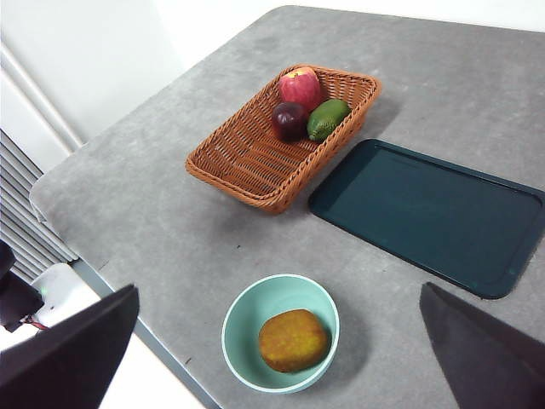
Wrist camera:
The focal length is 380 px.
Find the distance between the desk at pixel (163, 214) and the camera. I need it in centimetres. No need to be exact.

61 cm

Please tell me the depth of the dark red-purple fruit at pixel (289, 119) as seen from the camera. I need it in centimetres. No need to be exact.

59 cm

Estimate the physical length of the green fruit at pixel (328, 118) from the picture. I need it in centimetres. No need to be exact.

7 cm

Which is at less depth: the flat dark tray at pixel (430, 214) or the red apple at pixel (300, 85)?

the flat dark tray

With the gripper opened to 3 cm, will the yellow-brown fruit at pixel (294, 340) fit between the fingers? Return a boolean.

false

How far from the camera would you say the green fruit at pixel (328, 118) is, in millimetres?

569 mm

